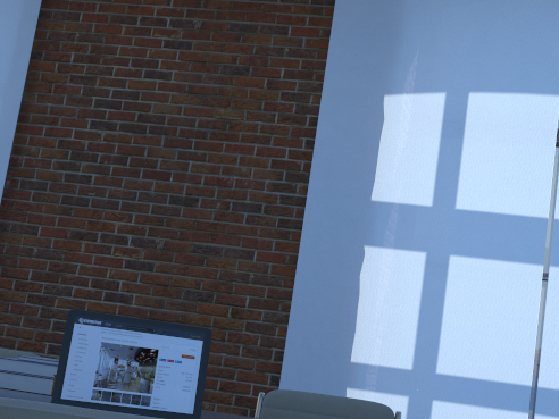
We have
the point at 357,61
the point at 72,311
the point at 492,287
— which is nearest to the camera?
the point at 72,311

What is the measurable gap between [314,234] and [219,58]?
1.22 m

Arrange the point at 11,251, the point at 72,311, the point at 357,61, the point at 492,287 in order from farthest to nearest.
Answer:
1. the point at 11,251
2. the point at 357,61
3. the point at 492,287
4. the point at 72,311

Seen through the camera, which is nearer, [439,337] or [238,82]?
[439,337]

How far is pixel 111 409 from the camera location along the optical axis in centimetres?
271

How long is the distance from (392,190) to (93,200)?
1.77m

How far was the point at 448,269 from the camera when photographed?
5268 millimetres

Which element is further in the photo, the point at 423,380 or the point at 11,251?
the point at 11,251

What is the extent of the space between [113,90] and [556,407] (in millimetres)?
3105

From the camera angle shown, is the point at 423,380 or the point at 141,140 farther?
the point at 141,140

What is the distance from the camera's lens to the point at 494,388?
16.7 ft

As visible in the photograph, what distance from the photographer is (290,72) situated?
19.0ft

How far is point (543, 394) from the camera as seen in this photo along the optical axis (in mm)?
5027

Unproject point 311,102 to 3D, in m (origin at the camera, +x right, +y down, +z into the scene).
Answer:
(0.19, -0.61, 5.71)

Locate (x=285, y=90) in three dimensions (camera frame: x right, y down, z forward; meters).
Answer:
(0.04, -0.68, 5.77)

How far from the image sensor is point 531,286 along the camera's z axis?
5138mm

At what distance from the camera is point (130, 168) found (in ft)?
19.5

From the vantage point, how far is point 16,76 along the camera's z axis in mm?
6145

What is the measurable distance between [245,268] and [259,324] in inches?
12.6

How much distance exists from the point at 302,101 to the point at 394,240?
0.99 metres

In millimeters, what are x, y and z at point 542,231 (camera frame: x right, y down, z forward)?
(1373, 114, 5172)

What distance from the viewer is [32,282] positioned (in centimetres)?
596

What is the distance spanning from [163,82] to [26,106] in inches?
34.1
